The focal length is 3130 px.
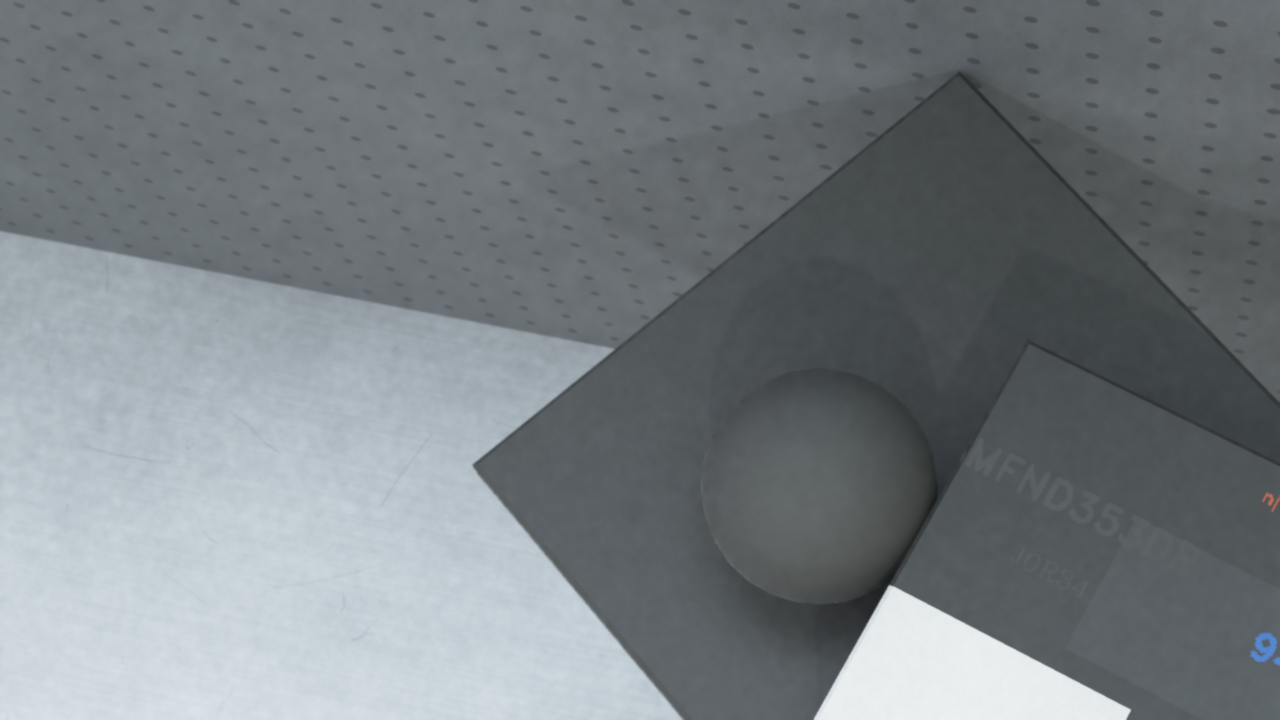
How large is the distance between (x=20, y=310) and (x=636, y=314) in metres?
0.17

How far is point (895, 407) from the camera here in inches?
20.52

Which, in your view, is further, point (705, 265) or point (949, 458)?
point (705, 265)

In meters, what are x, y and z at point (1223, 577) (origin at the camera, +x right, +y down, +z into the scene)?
(0.095, 0.035, 0.507)

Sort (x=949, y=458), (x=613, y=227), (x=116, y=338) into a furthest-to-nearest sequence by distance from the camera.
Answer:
1. (x=116, y=338)
2. (x=613, y=227)
3. (x=949, y=458)

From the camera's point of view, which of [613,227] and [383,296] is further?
[383,296]

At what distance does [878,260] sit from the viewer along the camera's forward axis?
1.846 feet

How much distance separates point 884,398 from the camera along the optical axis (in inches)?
20.52

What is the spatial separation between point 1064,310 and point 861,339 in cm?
3.6

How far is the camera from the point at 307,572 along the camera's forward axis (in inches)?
30.78

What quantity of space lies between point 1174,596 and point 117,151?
32.3 cm

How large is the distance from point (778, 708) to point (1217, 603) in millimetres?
79

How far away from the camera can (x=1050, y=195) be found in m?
0.56

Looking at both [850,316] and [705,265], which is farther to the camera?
[705,265]

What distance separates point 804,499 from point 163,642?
311 mm

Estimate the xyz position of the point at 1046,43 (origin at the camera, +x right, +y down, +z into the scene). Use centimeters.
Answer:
(7.2, -5.6, 55.5)

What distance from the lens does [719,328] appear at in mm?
562

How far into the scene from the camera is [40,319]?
81.4cm

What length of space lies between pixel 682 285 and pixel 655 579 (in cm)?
19.0

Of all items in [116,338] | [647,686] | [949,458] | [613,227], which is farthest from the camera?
[116,338]

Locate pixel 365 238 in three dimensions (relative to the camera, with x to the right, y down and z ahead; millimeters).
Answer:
(-66, -29, 754)

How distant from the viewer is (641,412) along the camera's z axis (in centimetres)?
55.9

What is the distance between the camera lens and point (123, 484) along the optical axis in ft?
2.61
